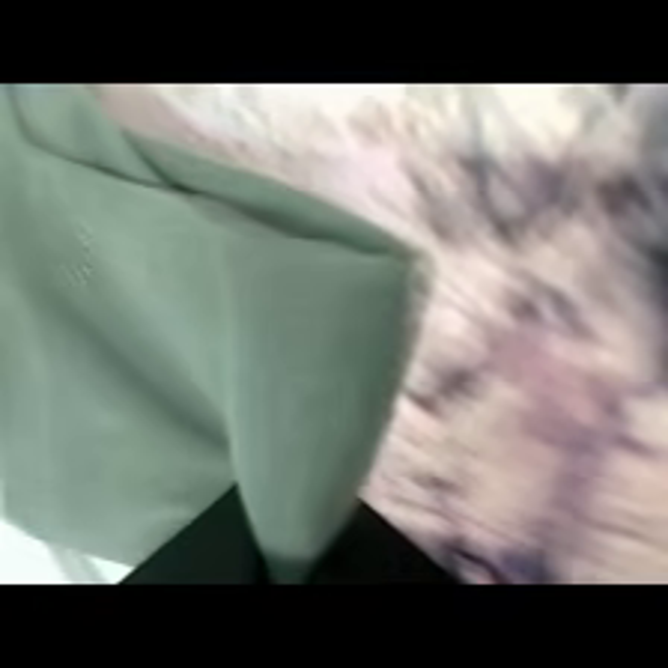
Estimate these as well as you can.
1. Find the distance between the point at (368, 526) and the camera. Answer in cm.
Around 14.9 cm.
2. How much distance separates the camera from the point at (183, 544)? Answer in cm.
Around 14.1 cm.
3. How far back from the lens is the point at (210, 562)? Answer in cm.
Around 13.2 cm.
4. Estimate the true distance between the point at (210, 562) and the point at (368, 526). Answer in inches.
Around 1.4 in.
